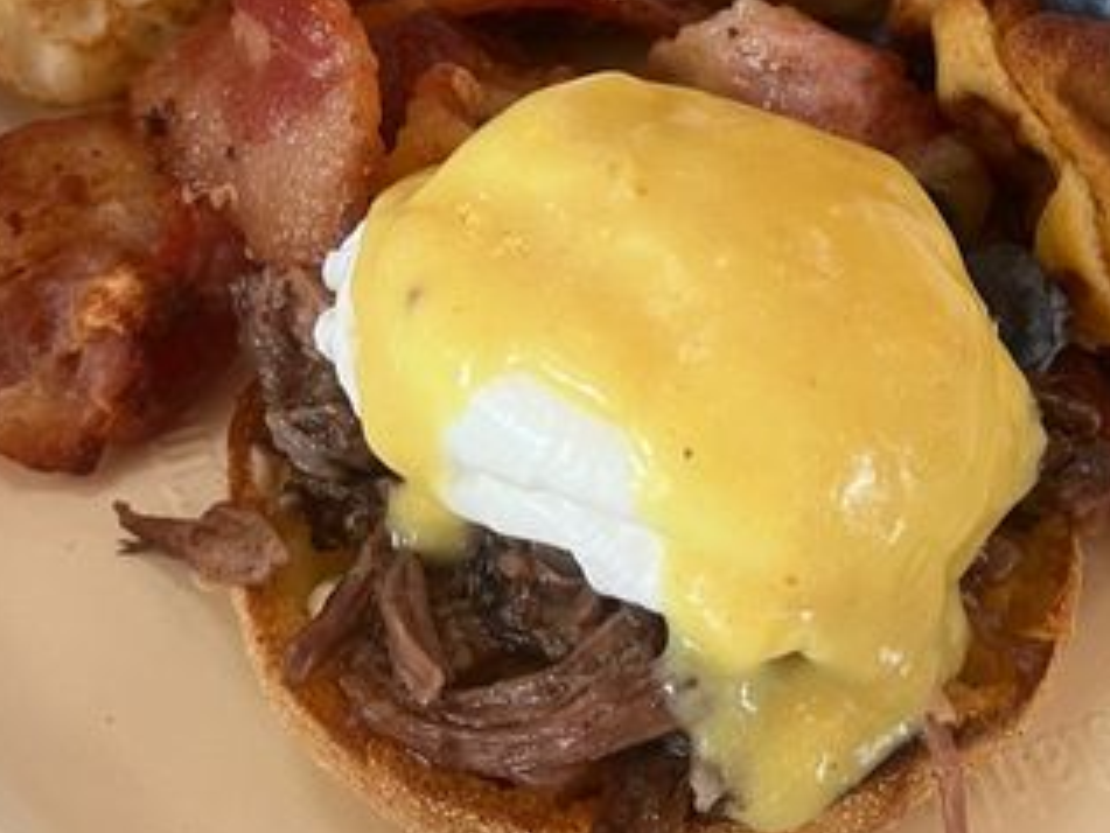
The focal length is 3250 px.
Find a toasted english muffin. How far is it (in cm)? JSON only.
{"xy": [565, 820], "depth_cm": 36.4}
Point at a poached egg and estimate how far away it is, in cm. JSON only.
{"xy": [698, 404], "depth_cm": 35.0}
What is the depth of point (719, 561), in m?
0.348
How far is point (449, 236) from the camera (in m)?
0.365
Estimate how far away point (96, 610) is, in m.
0.393
